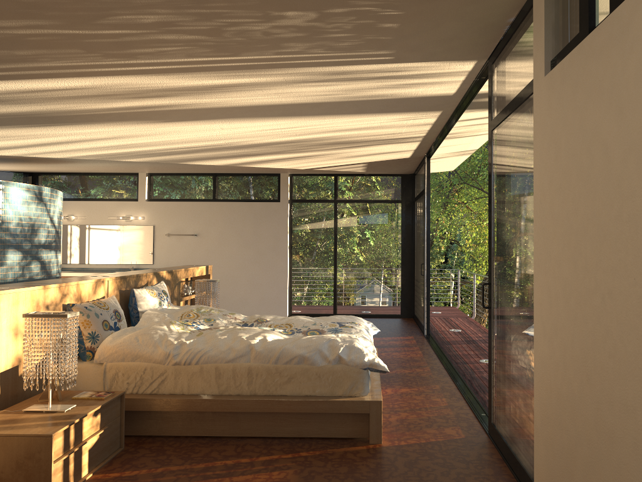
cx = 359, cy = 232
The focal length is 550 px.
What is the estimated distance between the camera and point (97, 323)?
12.3 ft

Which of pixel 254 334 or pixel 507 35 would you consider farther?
pixel 254 334

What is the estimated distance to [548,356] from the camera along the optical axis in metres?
2.35

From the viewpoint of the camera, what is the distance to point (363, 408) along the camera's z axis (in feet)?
11.4

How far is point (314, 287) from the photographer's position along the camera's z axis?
9585 millimetres

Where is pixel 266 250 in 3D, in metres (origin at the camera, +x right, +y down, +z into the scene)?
(-1.60, 0.30, 9.50)

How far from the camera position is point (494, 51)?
3514mm

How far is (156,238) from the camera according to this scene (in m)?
9.53

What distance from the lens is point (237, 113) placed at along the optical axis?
13.4 ft

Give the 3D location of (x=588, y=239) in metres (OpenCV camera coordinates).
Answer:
(0.80, 0.02, 1.94)

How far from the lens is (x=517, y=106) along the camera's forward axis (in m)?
2.96

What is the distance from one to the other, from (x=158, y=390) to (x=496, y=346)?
217 centimetres

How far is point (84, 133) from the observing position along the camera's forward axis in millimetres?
4008

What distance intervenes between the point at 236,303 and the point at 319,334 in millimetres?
5674

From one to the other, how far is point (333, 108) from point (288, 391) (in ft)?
7.13

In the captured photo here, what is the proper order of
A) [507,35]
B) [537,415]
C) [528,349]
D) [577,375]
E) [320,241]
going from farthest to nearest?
[320,241] > [507,35] > [528,349] > [537,415] > [577,375]

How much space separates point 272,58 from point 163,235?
23.5 feet

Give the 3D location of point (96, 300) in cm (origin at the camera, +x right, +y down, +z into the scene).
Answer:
(-195, 50, 411)

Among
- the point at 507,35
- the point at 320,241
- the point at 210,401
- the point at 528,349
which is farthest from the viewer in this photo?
the point at 320,241

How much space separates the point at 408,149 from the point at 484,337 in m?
2.75

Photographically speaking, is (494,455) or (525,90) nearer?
(525,90)

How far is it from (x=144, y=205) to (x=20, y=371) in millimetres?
6700

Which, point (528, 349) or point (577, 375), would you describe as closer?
point (577, 375)
